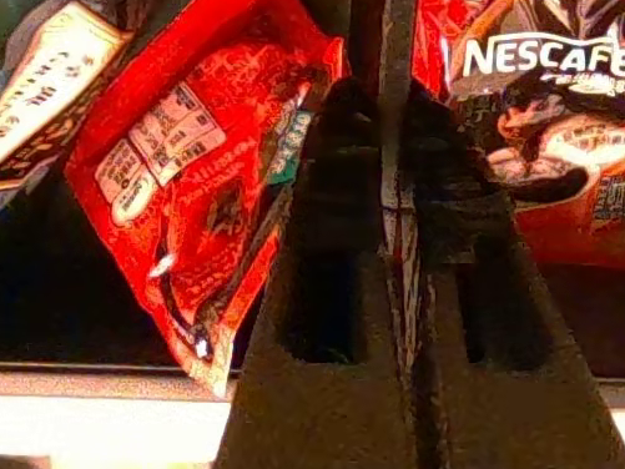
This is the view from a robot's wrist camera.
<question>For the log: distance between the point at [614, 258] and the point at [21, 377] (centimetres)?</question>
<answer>17.1 centimetres.</answer>
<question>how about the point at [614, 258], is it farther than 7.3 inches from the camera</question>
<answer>Yes.</answer>
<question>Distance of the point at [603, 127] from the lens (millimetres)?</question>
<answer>221 millimetres.</answer>
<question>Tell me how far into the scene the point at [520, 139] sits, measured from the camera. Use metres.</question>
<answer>0.220 metres.</answer>
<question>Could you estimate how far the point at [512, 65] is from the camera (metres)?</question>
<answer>0.208 metres.</answer>
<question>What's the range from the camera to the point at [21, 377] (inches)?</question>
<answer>8.4 inches.</answer>
